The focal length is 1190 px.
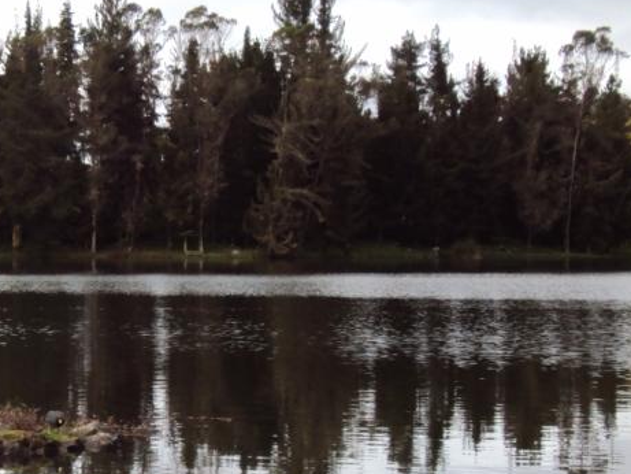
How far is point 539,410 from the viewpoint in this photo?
97.0 feet

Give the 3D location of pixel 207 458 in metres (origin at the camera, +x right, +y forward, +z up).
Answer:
(-2.07, 22.78, -4.27)

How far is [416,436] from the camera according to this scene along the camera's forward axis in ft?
84.1

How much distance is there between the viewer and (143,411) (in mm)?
27856

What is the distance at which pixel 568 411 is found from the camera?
2951cm

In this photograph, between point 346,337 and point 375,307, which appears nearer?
point 346,337

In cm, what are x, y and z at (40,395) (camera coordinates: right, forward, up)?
(-695, 2959, -399)

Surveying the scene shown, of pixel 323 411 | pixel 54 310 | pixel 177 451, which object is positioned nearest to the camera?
pixel 177 451

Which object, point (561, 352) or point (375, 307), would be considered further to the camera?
point (375, 307)

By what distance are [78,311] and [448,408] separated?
2835 centimetres

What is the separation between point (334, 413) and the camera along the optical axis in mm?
28479

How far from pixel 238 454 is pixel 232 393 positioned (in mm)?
7903

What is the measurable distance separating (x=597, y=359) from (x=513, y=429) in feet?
46.4

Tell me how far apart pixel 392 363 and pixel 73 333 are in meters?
13.2

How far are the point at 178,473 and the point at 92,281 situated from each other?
56612 millimetres

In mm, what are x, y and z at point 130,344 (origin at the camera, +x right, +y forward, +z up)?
(-6468, 41442, -3757)

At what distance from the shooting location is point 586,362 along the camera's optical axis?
39.4 meters

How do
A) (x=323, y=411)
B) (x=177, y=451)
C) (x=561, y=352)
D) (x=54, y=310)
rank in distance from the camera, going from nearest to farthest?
(x=177, y=451), (x=323, y=411), (x=561, y=352), (x=54, y=310)

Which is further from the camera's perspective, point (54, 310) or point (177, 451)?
point (54, 310)

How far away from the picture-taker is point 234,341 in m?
43.0

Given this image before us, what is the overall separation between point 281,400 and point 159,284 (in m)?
45.7

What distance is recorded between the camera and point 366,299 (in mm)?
64787

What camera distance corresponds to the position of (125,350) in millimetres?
39806
